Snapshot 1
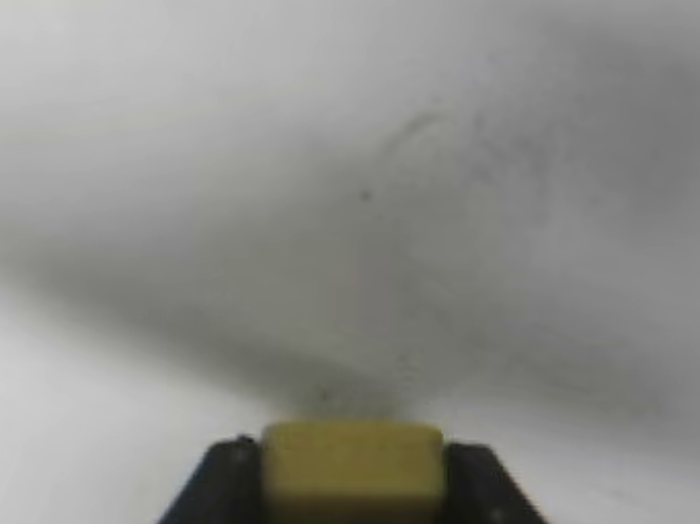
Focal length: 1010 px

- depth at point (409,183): 13 cm
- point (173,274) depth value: 13 cm
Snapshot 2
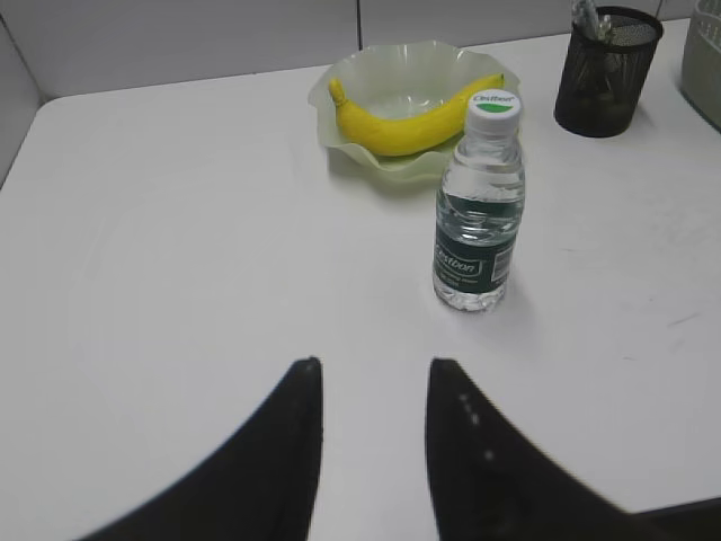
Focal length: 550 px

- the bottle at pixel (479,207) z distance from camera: 36 cm
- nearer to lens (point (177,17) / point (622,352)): point (622,352)
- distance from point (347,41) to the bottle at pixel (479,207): 41 cm
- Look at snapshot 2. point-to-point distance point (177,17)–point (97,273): 33 cm
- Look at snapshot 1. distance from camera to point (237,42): 12 cm
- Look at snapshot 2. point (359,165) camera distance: 56 cm
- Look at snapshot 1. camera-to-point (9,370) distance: 14 cm
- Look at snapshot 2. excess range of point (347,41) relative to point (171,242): 19 cm
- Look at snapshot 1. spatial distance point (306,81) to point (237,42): 1 cm
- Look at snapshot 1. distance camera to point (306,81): 12 cm
